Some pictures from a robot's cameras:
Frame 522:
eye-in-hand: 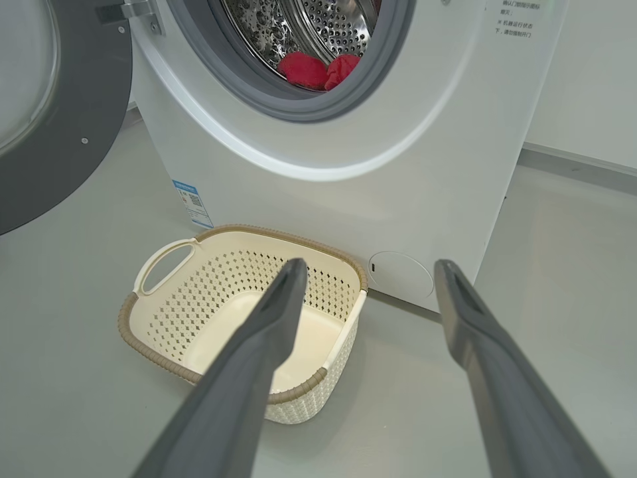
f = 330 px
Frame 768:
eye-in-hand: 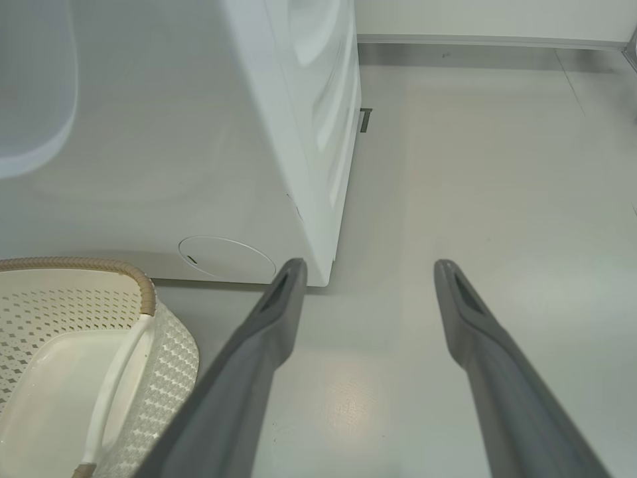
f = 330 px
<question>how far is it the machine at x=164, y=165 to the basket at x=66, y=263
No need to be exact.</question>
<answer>18cm</answer>
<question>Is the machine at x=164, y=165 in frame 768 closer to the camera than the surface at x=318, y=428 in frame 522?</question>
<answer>yes</answer>
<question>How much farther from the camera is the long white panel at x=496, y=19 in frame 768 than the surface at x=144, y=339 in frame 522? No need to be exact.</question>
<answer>17cm</answer>
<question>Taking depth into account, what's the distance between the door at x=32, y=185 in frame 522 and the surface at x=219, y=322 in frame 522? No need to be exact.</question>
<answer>30cm</answer>
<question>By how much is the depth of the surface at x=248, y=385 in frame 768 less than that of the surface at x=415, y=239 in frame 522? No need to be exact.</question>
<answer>36cm</answer>
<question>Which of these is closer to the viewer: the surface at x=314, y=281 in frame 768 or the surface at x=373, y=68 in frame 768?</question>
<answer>the surface at x=314, y=281 in frame 768</answer>
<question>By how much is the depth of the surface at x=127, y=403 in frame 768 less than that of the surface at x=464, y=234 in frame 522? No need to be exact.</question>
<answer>11cm</answer>
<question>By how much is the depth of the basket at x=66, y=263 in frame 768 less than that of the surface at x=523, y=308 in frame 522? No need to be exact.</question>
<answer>17cm</answer>
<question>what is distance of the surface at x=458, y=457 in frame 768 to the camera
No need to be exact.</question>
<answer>30cm</answer>
